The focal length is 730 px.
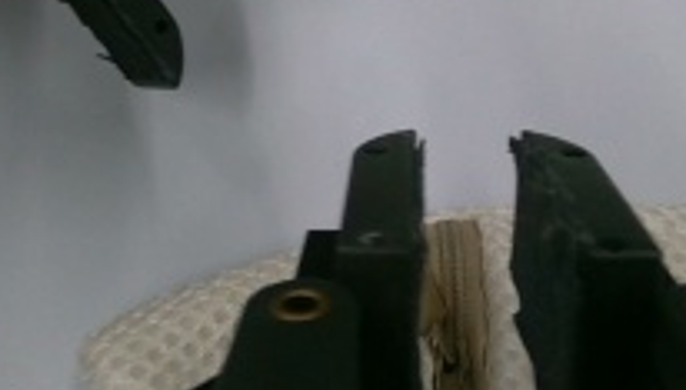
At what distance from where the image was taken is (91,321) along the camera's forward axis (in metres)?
0.154

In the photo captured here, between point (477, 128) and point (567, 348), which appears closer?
point (567, 348)

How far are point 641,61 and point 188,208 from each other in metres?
0.115

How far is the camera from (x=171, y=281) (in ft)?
0.513

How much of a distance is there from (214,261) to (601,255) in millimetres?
102

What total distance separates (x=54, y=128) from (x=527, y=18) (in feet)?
0.386

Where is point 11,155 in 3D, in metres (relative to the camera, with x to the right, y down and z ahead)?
(-0.074, -0.009, 0.168)

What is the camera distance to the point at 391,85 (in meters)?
0.173

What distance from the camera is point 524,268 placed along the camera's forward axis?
9.0 centimetres

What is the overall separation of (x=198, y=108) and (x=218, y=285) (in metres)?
0.050

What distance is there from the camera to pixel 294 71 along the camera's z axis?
0.175 m

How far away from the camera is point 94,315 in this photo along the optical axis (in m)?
0.154

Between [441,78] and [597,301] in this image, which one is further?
[441,78]

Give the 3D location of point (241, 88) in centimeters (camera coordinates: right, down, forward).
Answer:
(-2.4, -2.6, 17.3)

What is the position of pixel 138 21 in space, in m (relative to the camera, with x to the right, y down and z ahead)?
(-0.039, -0.033, 0.140)

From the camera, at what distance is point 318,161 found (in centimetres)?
16.6

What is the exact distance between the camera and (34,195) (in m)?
0.164

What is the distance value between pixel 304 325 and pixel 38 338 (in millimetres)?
104

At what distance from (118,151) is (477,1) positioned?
0.314 ft

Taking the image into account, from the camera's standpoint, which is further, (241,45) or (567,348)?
(241,45)

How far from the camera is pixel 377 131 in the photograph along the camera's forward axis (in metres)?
0.169
